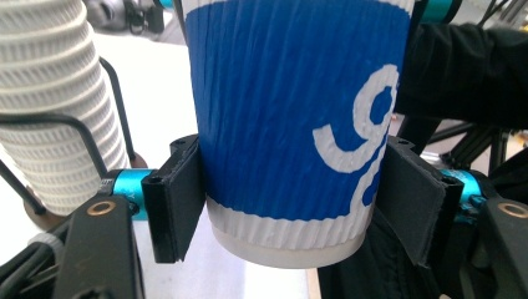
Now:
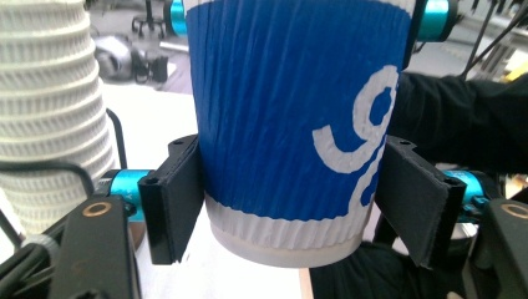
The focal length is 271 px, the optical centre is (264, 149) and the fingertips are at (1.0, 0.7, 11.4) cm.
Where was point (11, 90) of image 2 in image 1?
[4, 34]
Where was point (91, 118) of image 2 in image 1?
[84, 68]
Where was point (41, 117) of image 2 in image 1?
[34, 65]
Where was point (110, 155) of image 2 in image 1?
[108, 107]
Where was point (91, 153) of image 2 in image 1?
[88, 106]
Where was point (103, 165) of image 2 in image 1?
[102, 118]
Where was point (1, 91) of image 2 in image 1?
out of view
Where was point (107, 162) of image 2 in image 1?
[106, 115]
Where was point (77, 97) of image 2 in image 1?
[67, 45]
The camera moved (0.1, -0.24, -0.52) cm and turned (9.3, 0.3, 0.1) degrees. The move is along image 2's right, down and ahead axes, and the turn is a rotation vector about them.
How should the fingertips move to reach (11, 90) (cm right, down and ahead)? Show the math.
In image 1: (4, 34)
Lens distortion: small
Corrected for the turn = (4, 34) rotated by (-9.3, -0.3, -0.1) degrees = (15, 83)
Disparity in y = 83 - 90 = -7 px, too small to triangulate
Depth ≈ 14.4 cm
Right of the camera = (x - centre x) × depth / focal length = (11 - 264) × 14.4 / 271 = -13.4 cm
Down from the camera = (y - centre y) × depth / focal length = (90 - 149) × 14.4 / 271 = -3.1 cm
From the fingertips = (right, down, depth) - fingertips = (-13.4, -3.1, 14.4) - (1.0, 0.7, 11.4) = (-14.4, -3.8, 3.0) cm
Is that point where the fingertips would close? no
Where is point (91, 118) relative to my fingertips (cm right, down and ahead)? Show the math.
In image 1: (84, 68)
Lens distortion: small
Corrected for the turn = (84, 68) rotated by (-9.3, -0.3, -0.1) degrees = (88, 114)
Disparity in y = 114 - 118 = -4 px, too small to triangulate
Depth ≈ 18.3 cm
Right of the camera = (x - centre x) × depth / focal length = (91 - 264) × 18.3 / 271 = -11.7 cm
Down from the camera = (y - centre y) × depth / focal length = (118 - 149) × 18.3 / 271 = -2.1 cm
From the fingertips = (right, down, depth) - fingertips = (-11.7, -2.1, 18.3) - (1.0, 0.7, 11.4) = (-12.7, -2.8, 6.9) cm
Is that point where the fingertips would close? no
